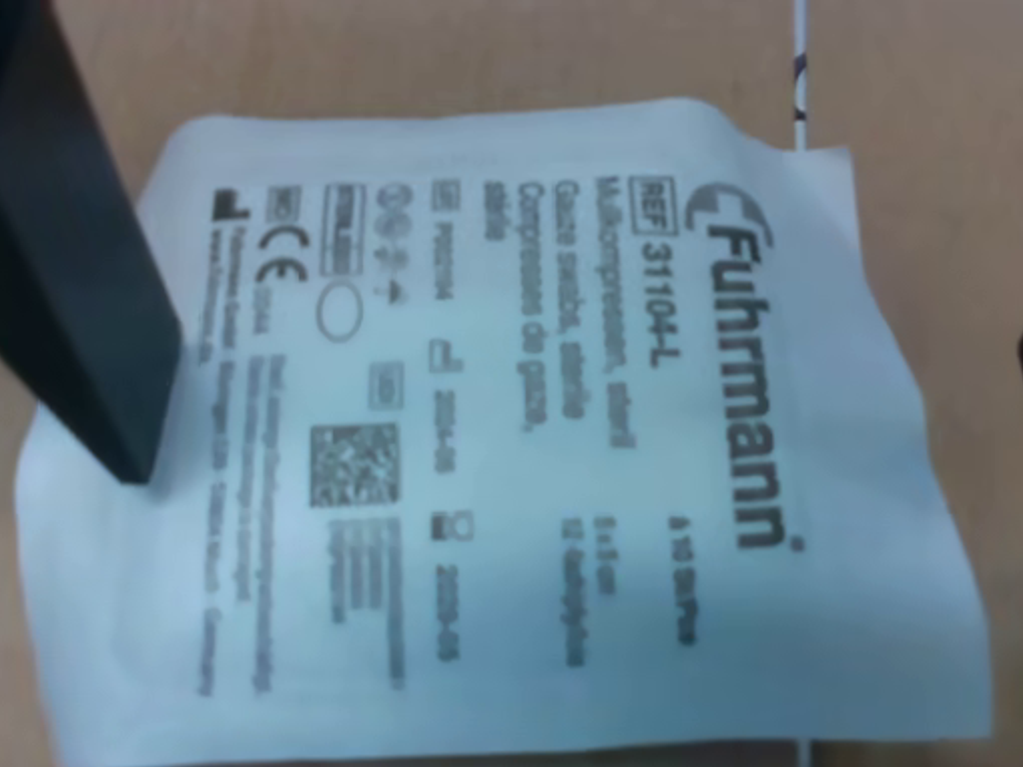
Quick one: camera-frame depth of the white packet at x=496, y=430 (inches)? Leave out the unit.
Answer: 4.6
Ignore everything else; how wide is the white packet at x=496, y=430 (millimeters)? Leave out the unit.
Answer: 87
